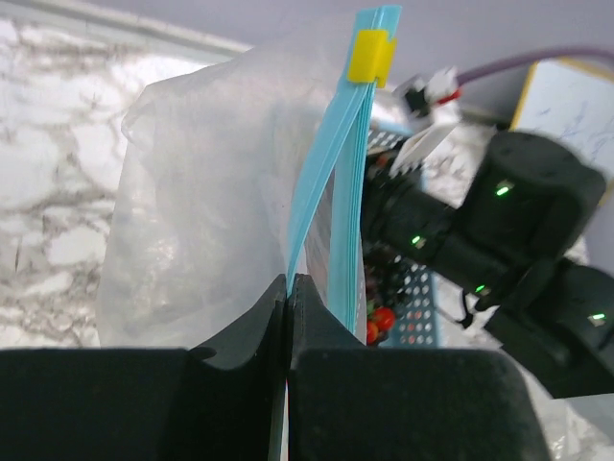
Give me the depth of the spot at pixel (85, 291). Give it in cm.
37.7 centimeters
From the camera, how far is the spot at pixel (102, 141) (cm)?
41.5 centimeters
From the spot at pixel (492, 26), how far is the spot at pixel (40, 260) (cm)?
61.1 centimeters
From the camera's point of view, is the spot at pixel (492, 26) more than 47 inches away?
nope
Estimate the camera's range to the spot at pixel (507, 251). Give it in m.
0.254 meters
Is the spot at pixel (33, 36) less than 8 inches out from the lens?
nope
